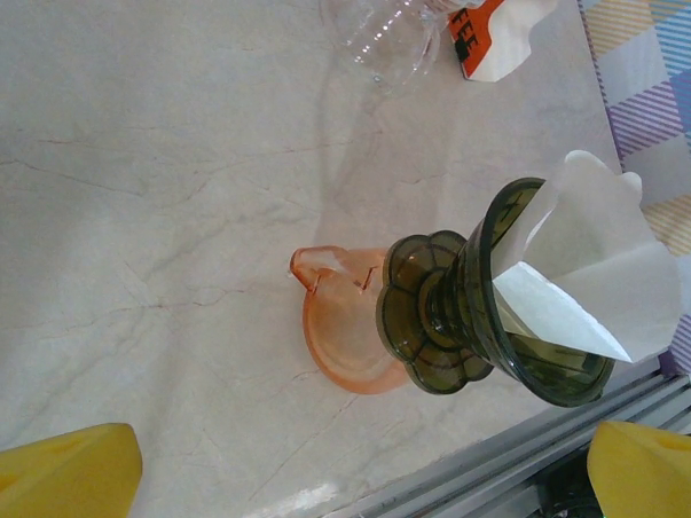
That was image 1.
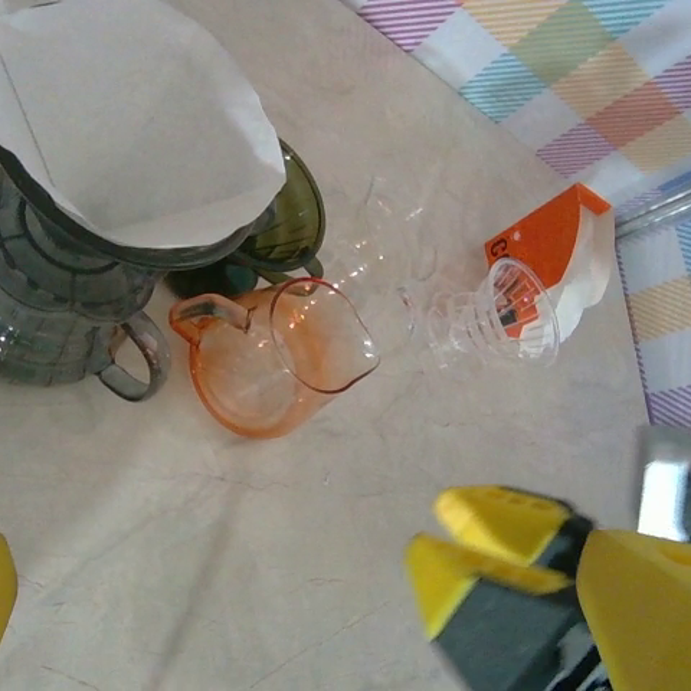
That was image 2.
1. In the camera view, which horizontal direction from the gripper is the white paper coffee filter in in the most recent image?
left
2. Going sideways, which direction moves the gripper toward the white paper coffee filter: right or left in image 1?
right
